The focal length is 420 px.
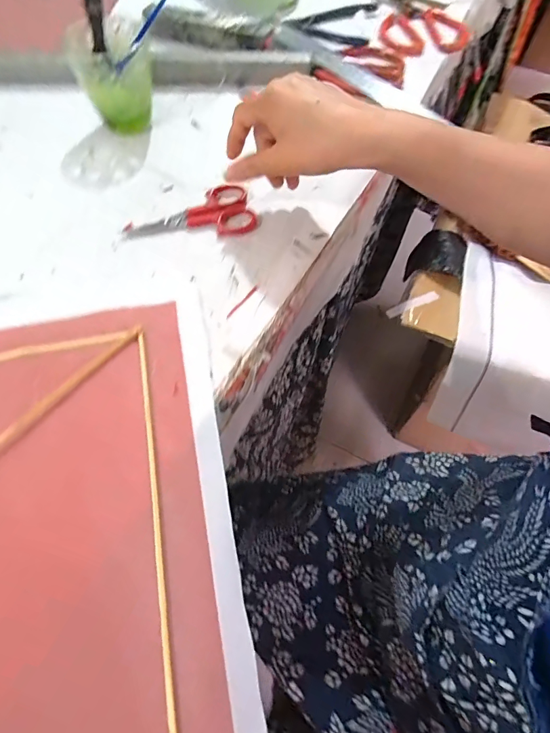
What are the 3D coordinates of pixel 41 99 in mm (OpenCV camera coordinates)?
(-286, -327, 517)

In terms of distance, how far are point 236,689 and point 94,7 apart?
0.60m

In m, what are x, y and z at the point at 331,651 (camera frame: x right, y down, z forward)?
(0.064, 0.323, 0.466)

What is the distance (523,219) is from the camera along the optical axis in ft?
1.09

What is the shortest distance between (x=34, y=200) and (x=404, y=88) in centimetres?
43.3

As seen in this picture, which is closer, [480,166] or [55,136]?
[480,166]

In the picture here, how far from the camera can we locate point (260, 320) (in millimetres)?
348

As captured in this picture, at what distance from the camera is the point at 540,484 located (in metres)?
0.28

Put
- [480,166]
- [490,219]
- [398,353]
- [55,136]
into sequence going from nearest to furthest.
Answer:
1. [480,166]
2. [490,219]
3. [55,136]
4. [398,353]

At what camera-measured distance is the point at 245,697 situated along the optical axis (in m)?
0.23

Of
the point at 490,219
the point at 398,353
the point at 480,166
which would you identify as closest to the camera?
the point at 480,166

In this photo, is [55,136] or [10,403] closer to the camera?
[10,403]

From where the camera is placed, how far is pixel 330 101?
12.24 inches

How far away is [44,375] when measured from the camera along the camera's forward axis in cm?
32.0

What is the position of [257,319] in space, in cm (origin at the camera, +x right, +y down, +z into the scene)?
(-1.4, -3.9, 34.9)

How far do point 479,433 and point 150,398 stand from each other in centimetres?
55.7

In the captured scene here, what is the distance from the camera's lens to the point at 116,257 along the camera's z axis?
38.2cm

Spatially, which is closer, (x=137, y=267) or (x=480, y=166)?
(x=480, y=166)

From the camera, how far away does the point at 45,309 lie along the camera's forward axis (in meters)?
0.35

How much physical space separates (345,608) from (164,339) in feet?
1.26

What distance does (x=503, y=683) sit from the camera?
10.84 inches

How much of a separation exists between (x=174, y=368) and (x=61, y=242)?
0.18 meters

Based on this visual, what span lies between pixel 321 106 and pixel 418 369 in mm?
681
